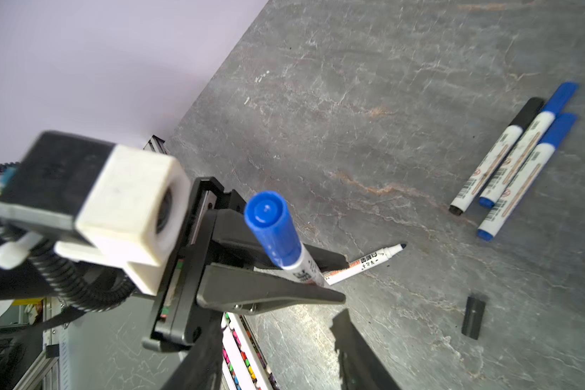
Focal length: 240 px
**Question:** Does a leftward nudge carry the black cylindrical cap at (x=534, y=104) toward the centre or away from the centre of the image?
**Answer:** toward the centre

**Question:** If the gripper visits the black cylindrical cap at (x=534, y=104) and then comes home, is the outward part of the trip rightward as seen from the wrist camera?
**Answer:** yes

